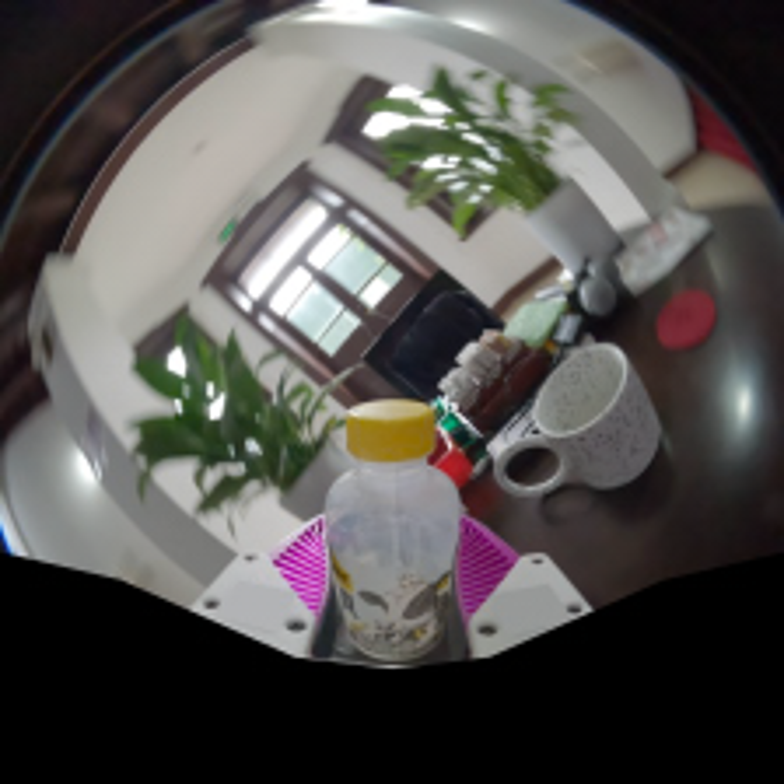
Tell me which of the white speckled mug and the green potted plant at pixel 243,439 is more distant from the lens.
the green potted plant

